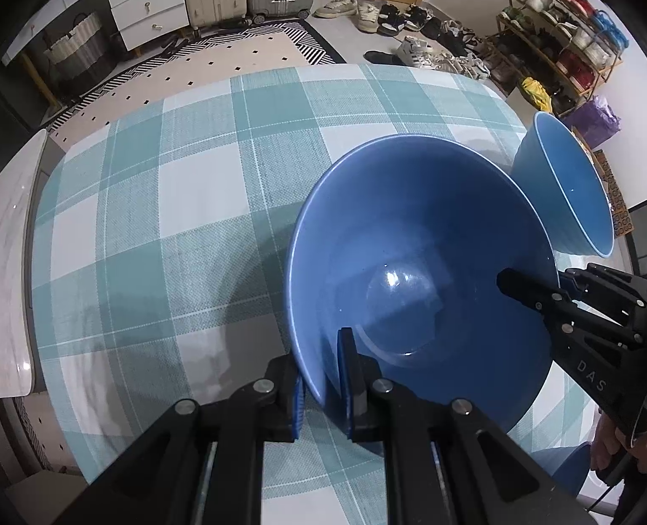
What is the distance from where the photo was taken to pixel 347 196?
0.132 meters

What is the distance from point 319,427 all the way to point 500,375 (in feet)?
0.418

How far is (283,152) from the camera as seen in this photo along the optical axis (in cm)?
20.0

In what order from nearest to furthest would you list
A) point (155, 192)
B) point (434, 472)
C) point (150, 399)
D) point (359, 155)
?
point (434, 472)
point (359, 155)
point (150, 399)
point (155, 192)

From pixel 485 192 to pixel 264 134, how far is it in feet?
0.591

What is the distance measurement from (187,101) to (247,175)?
0.415 feet

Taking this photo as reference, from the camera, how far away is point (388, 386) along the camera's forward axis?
0.246 feet

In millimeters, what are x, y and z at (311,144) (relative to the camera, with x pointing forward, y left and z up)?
(205, 10, 102)

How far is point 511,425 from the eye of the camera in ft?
0.291

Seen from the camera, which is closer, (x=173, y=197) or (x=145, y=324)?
(x=145, y=324)

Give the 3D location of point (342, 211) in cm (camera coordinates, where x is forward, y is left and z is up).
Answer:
(13.5, -1.0, 2.7)

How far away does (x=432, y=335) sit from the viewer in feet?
0.555

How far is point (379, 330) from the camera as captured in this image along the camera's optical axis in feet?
0.542

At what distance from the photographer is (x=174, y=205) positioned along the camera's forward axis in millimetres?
177

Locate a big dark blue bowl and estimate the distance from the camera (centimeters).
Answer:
(423, 263), 17.6 centimeters

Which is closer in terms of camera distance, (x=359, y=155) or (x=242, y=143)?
(x=359, y=155)

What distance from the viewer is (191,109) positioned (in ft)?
0.653

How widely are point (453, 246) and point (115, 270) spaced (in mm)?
262
